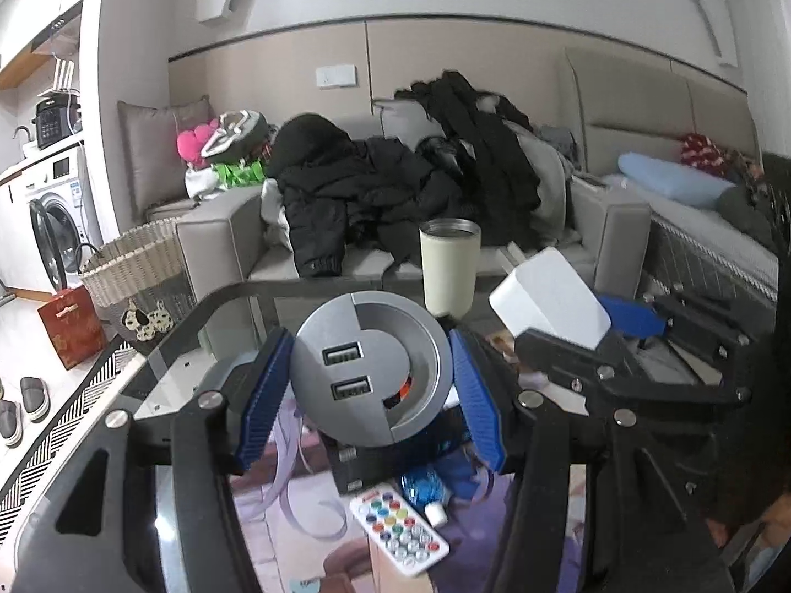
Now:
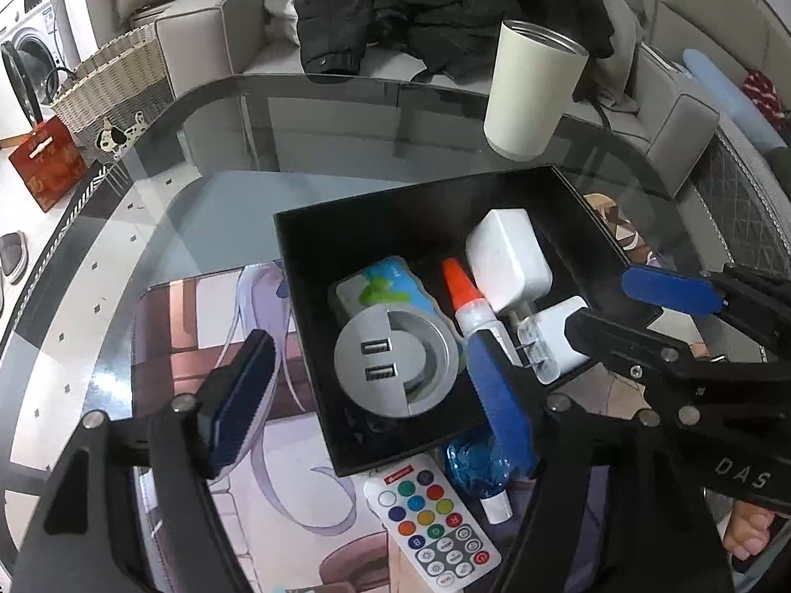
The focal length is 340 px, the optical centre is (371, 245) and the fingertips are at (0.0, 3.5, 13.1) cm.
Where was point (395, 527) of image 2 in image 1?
[370, 527]
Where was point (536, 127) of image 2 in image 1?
[455, 299]
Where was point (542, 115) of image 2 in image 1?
[457, 289]
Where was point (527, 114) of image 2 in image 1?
[446, 292]
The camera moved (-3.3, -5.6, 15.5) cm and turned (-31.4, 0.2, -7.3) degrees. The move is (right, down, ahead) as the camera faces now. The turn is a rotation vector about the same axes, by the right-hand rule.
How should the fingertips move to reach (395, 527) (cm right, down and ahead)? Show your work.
Match in image 1: (370, 527)
Lens distortion: too large to triangulate
Estimated depth: about 12.6 cm
Right of the camera: about 1.2 cm
Down from the camera: about 14.1 cm
From the fingertips = (right, down, depth) - fingertips = (1.2, 14.1, 12.6) - (0.0, 3.5, 13.1) = (1.2, 10.6, -0.5) cm
Would closing now pinch that exact spot? no
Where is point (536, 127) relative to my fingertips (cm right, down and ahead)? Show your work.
Match in image 1: (455, 299)
Lens distortion: too large to triangulate
Estimated depth: about 27.9 cm
Right of the camera: about 15.5 cm
Down from the camera: about -11.2 cm
From the fingertips = (right, down, depth) - fingertips = (15.5, -11.2, 27.9) - (0.0, 3.5, 13.1) = (15.5, -14.7, 14.8) cm
Would closing now pinch that exact spot? no
